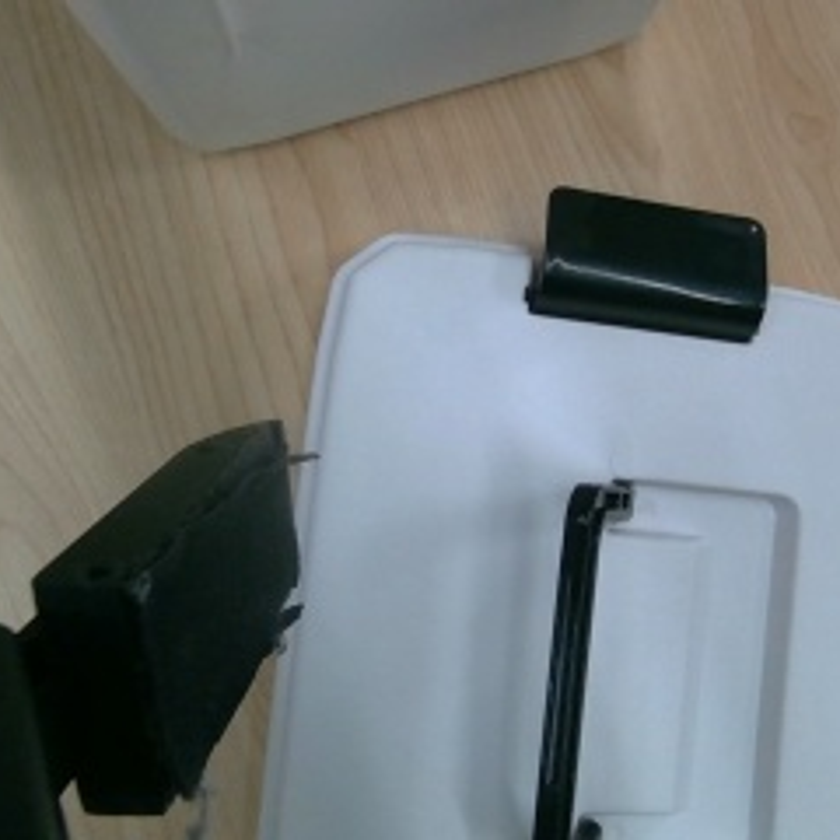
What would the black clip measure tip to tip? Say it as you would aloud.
Six centimetres
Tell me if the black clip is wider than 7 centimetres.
Nope
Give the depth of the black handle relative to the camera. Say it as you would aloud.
Eighteen centimetres
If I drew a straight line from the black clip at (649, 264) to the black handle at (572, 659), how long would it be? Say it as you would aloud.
Eleven centimetres
